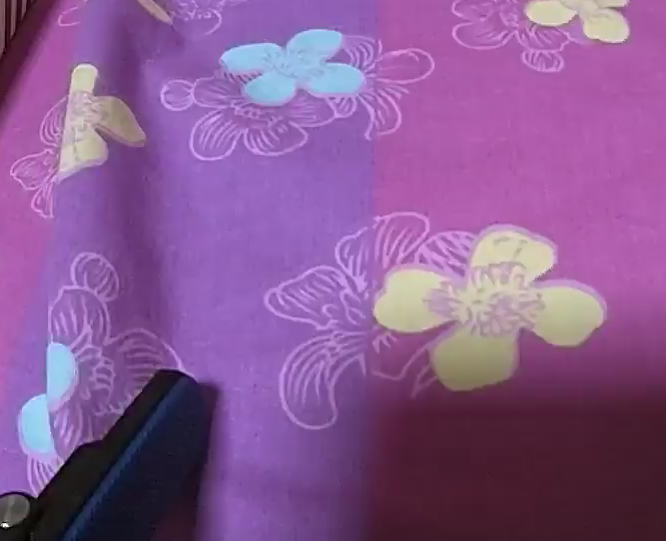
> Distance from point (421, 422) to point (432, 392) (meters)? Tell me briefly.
Between point (432, 392) and point (421, 422), the distance is 0.007 meters.
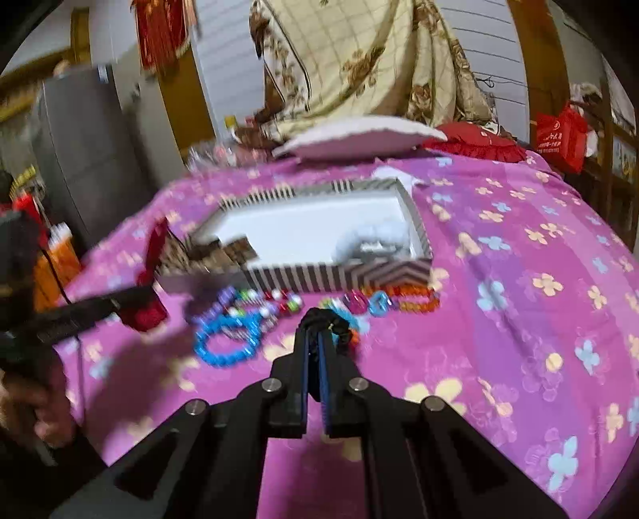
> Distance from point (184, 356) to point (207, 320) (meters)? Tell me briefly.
Between point (207, 320) and point (184, 356), the distance is 0.045 meters.
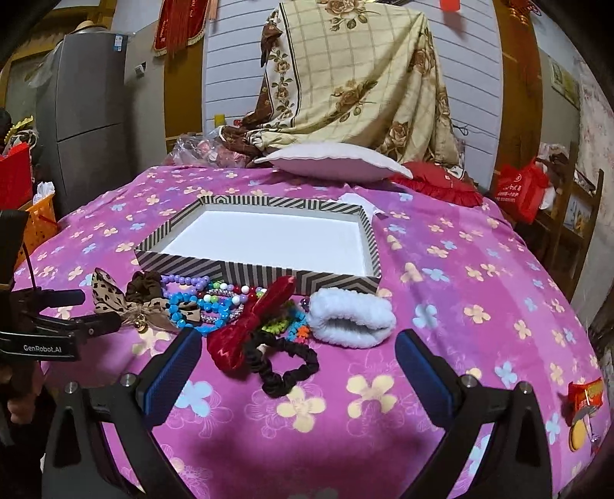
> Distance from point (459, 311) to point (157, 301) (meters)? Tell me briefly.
Between point (157, 301) and point (459, 311), the distance is 0.363 meters.
